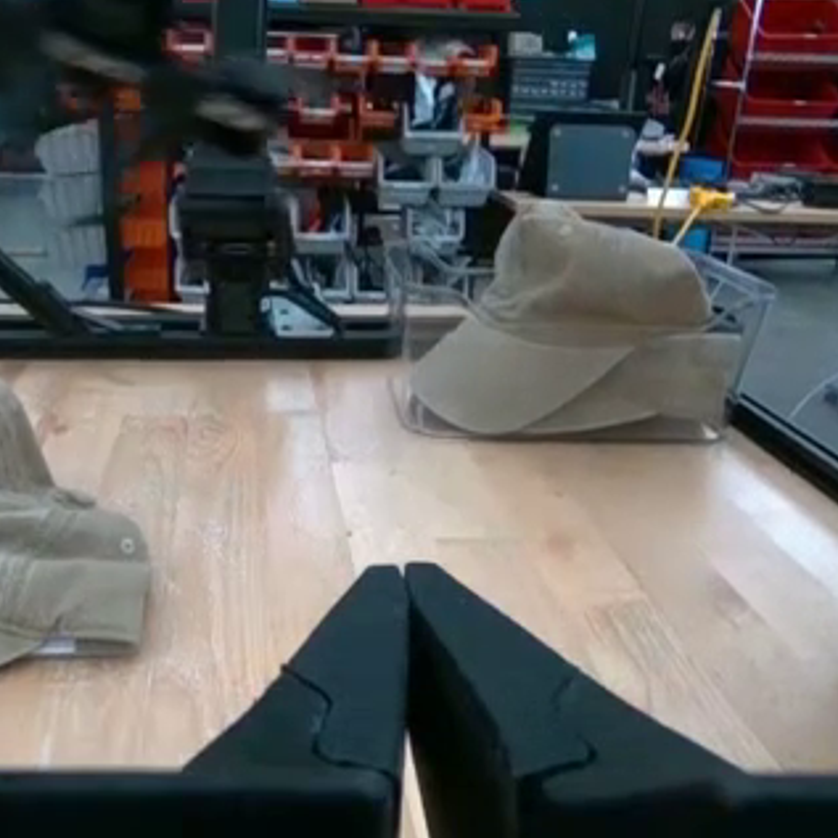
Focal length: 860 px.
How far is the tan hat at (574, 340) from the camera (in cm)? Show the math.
Physical size ≈ 18.1 cm
Edges: (474, 303), (722, 395)
Size in the image = √((722 − 474)² + (395 − 303)²) = 265 px
Depth = focal length × physical size ÷ size in the image = 860 × 18.1 ÷ 265 = 58.7 cm
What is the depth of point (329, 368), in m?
0.73
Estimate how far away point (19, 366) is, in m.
0.71
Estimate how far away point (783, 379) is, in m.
2.96
